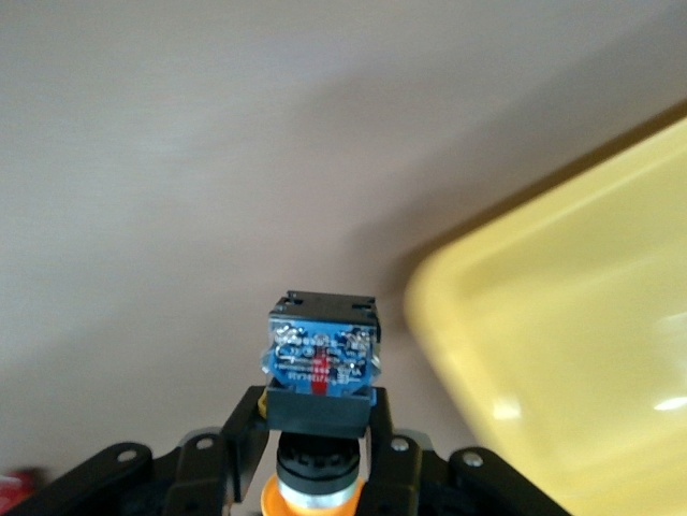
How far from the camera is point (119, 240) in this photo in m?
0.24

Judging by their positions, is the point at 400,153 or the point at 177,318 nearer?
the point at 400,153

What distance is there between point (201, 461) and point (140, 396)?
0.660 feet

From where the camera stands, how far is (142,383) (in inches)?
10.81

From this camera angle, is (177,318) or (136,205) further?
(177,318)

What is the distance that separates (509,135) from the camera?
21.8 cm

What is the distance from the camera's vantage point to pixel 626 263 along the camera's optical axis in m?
0.24

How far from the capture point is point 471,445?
292mm

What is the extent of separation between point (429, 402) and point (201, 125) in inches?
8.72

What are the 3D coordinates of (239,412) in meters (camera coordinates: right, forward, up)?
(-0.035, 0.137, -0.050)

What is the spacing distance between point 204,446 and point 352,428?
0.145 feet

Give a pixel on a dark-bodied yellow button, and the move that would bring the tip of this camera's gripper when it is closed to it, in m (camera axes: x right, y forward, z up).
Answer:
[320,360], offset (0.003, -0.033, 0.028)

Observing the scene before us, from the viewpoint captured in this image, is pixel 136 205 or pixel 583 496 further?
pixel 583 496

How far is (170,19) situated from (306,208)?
4.46 inches

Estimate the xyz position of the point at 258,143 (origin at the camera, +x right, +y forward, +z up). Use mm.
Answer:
(-47, 221, 62)

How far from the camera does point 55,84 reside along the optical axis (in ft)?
0.69

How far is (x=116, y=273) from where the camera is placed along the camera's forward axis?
24.7 centimetres

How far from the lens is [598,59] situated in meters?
0.20
